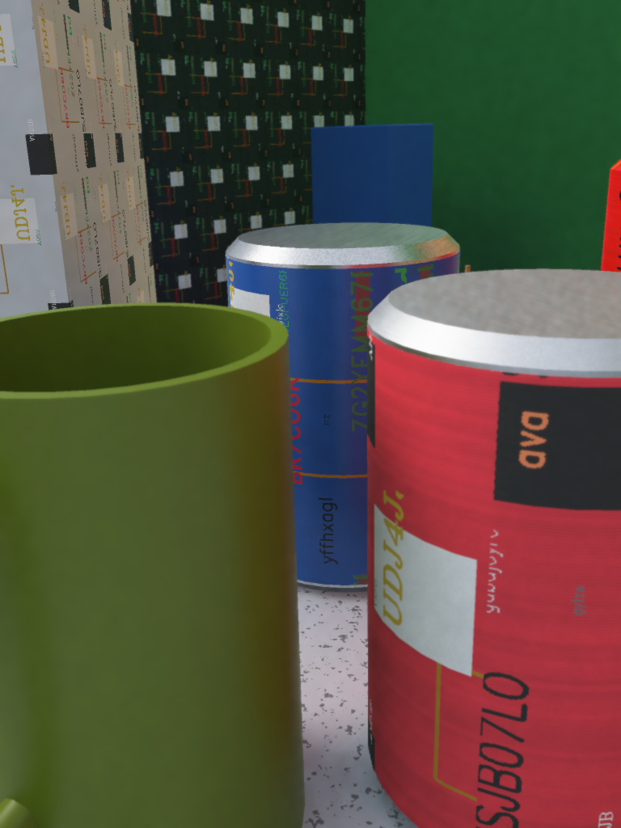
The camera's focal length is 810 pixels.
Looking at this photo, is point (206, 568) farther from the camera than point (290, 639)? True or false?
false
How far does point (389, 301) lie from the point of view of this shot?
0.156 m
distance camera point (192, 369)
0.176 m
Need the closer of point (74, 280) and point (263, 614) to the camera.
point (263, 614)
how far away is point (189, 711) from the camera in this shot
0.136 m
